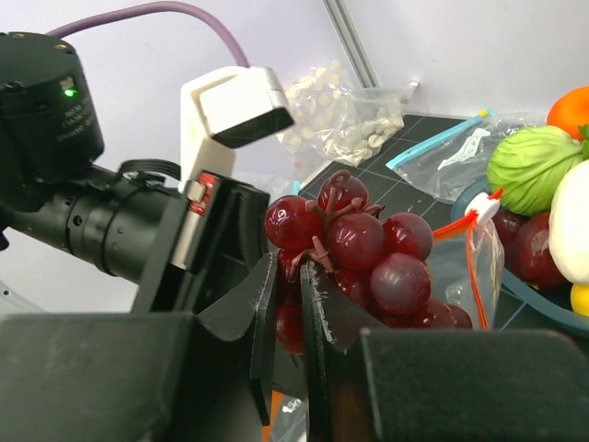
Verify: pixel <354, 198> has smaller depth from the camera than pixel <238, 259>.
Yes
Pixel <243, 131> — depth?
Somewhere near 7.3 inches.
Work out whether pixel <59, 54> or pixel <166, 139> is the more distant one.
My answer is pixel <166, 139>.
